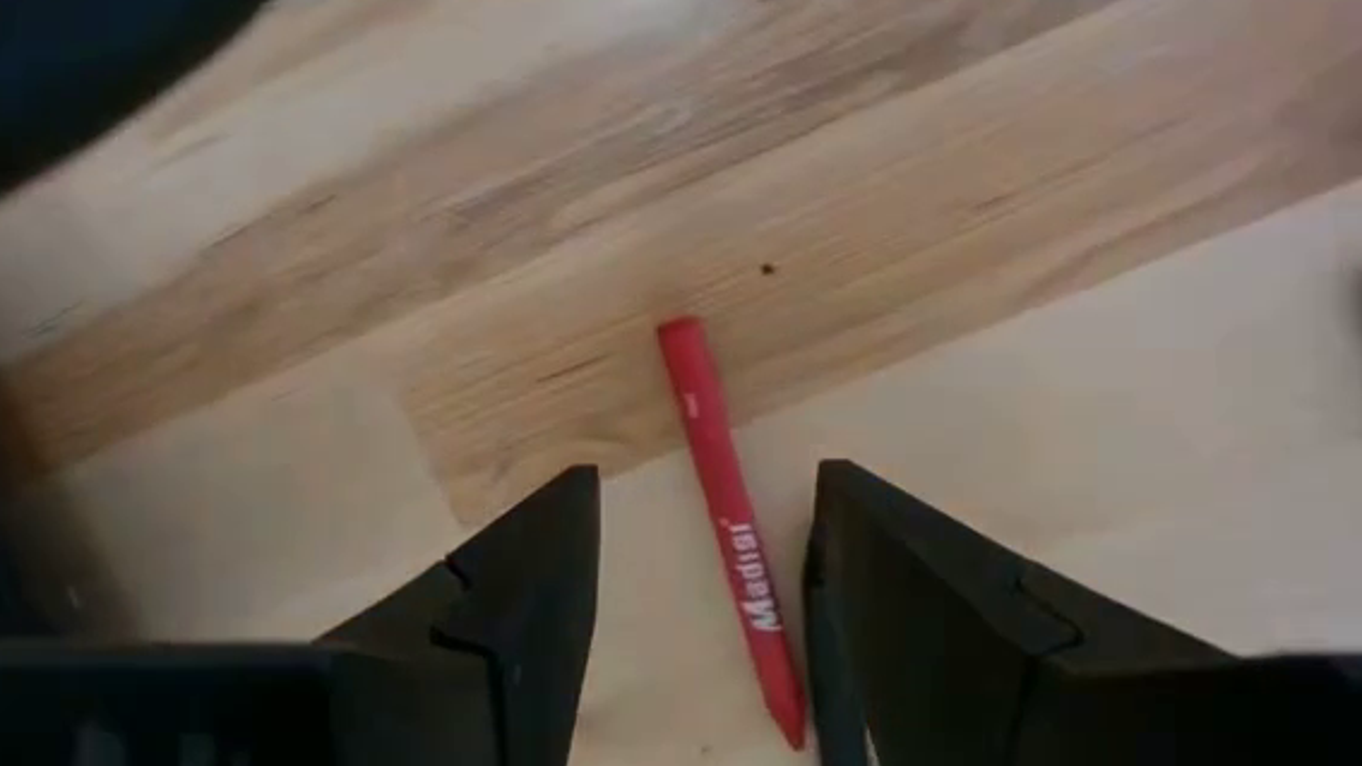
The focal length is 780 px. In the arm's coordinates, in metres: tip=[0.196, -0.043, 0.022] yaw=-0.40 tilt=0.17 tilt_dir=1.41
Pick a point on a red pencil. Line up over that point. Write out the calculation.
Red pencil: at (731, 534)
Where the gripper would land: (706, 437)
Gap right in the picture ≈ 0.006 m
Gap up in the picture ≈ -0.018 m
Picture right, in the arm's axes = (cos(yaw), sin(yaw)) = (cos(-0.40), sin(-0.40)) = (0.921, -0.389)
Picture up, in the arm's axes = (-sin(yaw), cos(yaw)) = (0.389, 0.921)
Move = gap right × picture right + gap up × picture up = 0.006 × (0.921, -0.389) + (-0.018) × (0.389, 0.921) = (-0.001, -0.019) m
Goal = tip + move = (0.196, -0.043) + (-0.001, -0.019) = (0.195, -0.062) m
Distance to move = √((-0.001)² + (-0.019)²) = 0.019 m
Lined up already (within 0.02 m)? 0.019 < 0.02, so yes
